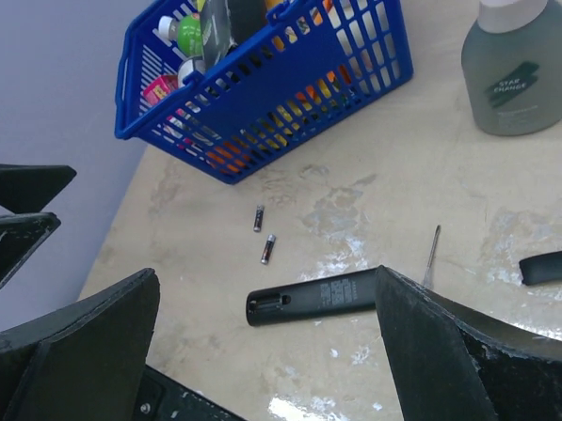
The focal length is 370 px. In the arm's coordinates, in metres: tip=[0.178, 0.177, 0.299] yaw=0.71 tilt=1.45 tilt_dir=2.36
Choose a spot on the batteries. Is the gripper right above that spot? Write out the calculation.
Batteries: pixel (267, 248)
Going straight down, the gripper lands at: (436, 376)
Gap right in the image ≈ -0.182 m
Gap up in the image ≈ 0.188 m
Image right, in the arm's axes = (cos(yaw), sin(yaw)) = (cos(0.71), sin(0.71)) = (0.758, 0.652)
Image up, in the arm's axes = (-sin(yaw), cos(yaw)) = (-0.652, 0.758)
Move = gap right × image right + gap up × image up = -0.182 × (0.758, 0.652) + 0.188 × (-0.652, 0.758) = (-0.261, 0.024) m
New position = tip + move = (0.178, 0.177) + (-0.261, 0.024) = (-0.083, 0.201) m
Length of the move = √((-0.261)² + 0.024²) = 0.262 m
Lined up (within 0.02 m)? 0.262 ≥ 0.02, so no
